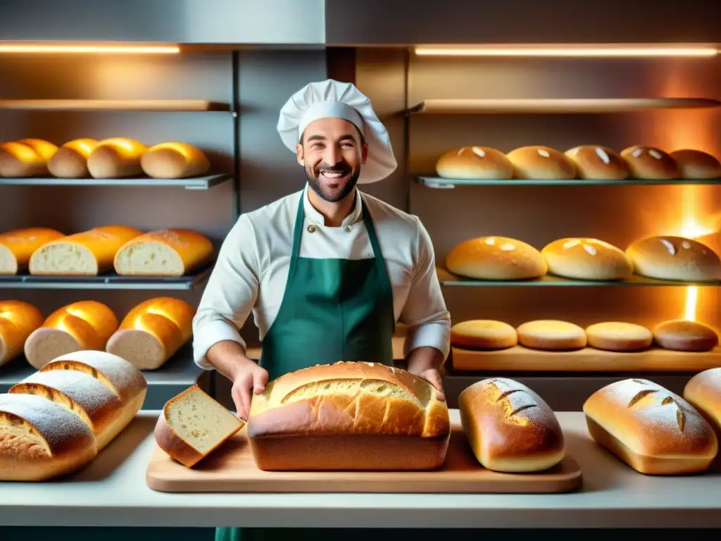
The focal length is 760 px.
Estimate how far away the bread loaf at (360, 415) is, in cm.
133.7
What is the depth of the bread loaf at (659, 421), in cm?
139.9
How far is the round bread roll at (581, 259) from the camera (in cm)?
301.8
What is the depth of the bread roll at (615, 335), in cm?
304.7
